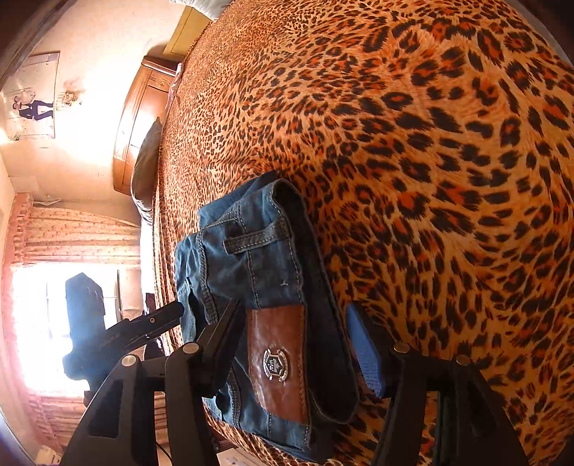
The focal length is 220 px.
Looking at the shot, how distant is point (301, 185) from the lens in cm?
17.5

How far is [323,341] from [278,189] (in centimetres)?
11.1

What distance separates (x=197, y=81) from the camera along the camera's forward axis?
1.711 ft

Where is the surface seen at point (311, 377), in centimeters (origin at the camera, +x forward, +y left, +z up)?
(13.0, -1.6, -9.9)

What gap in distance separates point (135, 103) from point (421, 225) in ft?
6.604

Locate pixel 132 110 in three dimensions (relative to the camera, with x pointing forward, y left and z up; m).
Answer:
(1.303, 1.270, 1.022)

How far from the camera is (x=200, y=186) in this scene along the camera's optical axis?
35.6 centimetres

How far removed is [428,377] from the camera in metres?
0.056

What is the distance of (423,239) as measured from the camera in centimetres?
10.4

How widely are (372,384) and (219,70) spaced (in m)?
0.563

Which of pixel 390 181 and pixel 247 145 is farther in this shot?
pixel 247 145

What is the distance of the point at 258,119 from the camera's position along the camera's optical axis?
0.761ft

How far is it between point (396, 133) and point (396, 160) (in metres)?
0.019

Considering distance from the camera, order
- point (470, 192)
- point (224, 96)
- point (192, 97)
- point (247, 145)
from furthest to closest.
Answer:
point (192, 97), point (224, 96), point (247, 145), point (470, 192)

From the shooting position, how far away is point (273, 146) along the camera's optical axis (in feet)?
0.683

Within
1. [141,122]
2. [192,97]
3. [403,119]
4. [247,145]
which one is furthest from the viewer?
[141,122]

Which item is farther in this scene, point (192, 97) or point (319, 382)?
point (192, 97)

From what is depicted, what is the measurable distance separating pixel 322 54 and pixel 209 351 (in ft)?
0.809

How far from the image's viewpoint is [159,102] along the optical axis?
131.3 centimetres

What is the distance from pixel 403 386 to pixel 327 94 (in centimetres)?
20.2

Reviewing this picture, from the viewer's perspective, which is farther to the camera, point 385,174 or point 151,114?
point 151,114

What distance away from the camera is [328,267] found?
5.93 inches

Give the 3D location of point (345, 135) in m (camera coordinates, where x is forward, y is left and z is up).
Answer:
(0.147, -0.042, 0.071)
